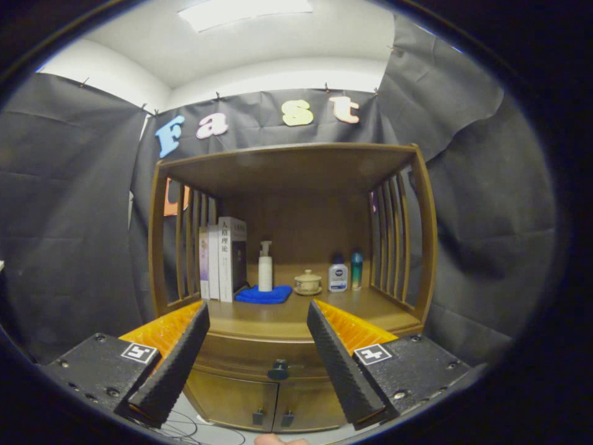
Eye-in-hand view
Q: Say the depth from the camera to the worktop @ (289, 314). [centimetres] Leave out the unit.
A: 43.9
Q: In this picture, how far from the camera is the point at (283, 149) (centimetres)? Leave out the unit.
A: 35.6
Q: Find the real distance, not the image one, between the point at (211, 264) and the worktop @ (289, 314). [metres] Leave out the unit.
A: 0.264
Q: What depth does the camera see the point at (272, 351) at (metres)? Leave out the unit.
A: 0.291
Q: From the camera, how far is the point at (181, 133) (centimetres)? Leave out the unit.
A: 97.0
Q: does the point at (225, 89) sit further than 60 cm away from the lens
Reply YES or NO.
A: YES.
